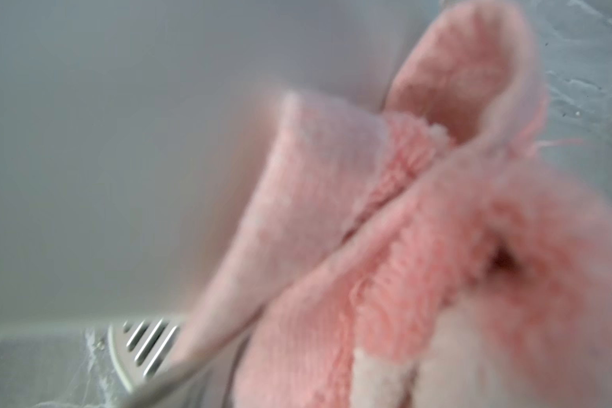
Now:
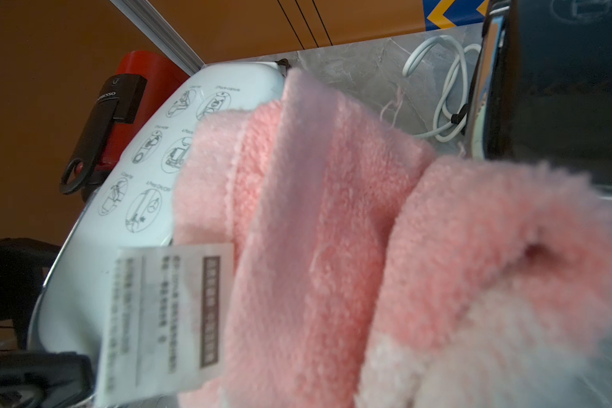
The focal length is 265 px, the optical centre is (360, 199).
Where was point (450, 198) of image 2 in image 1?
moved
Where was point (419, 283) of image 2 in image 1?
moved
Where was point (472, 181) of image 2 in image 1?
moved
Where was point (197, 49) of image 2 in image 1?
out of view
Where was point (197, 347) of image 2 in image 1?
moved
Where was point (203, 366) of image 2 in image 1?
moved
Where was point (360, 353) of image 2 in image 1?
moved
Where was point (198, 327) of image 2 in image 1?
moved
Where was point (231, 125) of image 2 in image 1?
moved
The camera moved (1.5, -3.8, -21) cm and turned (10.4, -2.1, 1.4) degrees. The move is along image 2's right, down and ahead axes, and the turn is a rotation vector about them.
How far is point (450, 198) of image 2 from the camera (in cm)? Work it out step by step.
In image 1: it moved, so can't triangulate
Depth by eye ≈ 6.1 cm
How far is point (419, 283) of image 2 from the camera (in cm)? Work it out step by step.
In image 1: it moved, so can't triangulate
Depth by eye ≈ 5.7 cm
